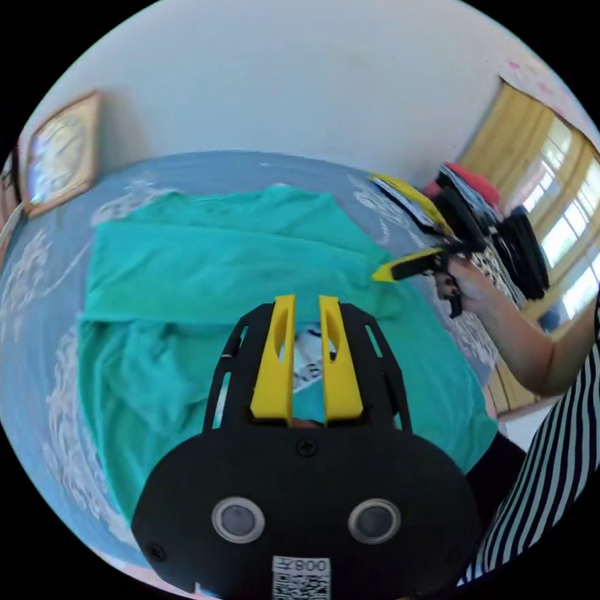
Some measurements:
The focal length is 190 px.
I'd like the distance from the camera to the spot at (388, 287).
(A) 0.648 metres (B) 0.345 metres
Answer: (B) 0.345 metres
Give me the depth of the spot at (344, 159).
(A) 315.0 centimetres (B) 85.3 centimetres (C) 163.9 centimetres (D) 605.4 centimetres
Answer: (B) 85.3 centimetres
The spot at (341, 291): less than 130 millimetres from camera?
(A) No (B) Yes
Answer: (A) No
